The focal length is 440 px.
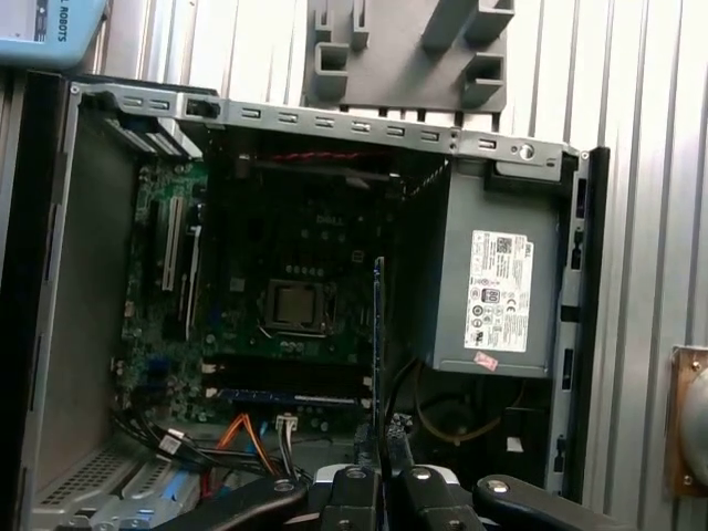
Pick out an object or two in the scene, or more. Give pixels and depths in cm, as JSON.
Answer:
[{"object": "motherboard", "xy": [289, 254], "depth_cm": 41.6}]

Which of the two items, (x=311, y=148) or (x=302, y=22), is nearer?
(x=311, y=148)

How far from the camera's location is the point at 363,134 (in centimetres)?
26.8

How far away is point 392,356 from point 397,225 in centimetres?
12.9

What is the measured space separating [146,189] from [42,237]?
165mm

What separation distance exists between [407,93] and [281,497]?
420 mm

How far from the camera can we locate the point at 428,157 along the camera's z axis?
0.984ft

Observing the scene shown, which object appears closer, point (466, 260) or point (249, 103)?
point (249, 103)

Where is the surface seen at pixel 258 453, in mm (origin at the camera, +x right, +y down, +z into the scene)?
(-78, 151, 363)

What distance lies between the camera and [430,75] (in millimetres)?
444

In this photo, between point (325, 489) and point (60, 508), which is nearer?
point (325, 489)

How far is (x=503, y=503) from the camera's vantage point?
0.100m

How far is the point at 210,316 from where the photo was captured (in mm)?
406

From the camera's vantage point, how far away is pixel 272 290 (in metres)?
0.411

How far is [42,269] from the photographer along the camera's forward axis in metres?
0.250

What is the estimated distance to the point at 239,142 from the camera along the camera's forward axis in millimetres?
293

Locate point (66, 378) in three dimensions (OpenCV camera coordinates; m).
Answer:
(-0.213, 0.080, 0.323)

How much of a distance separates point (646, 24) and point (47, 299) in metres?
0.618
